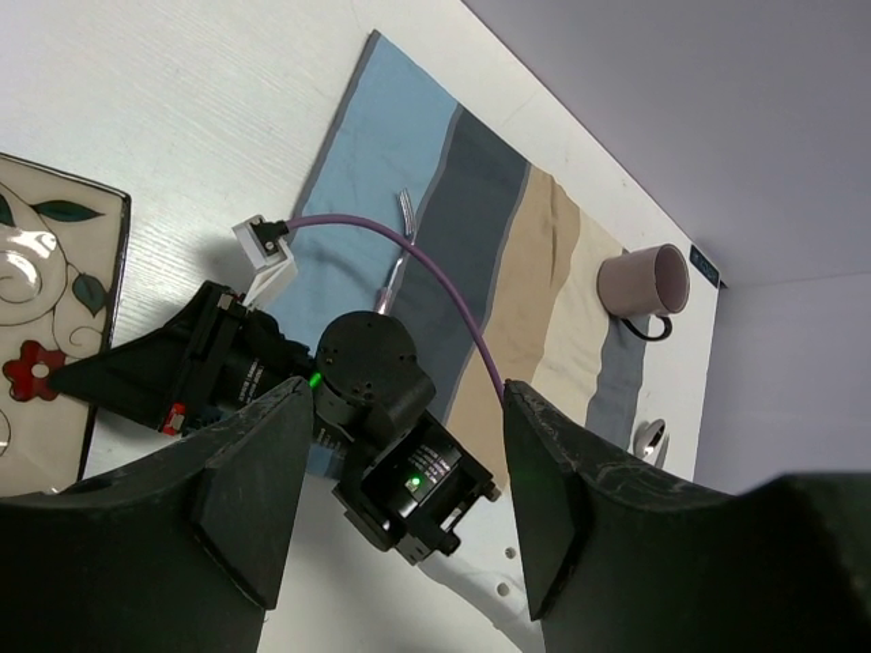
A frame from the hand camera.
If the end effector travels 0.052 metres straight along where it's pointed, does it stop short of the plate at (27, 342)? Format: JSON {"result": true}
Sideways adjustment for the plate at (27, 342), in meters? Format: JSON Count left as positive. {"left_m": 0.248}
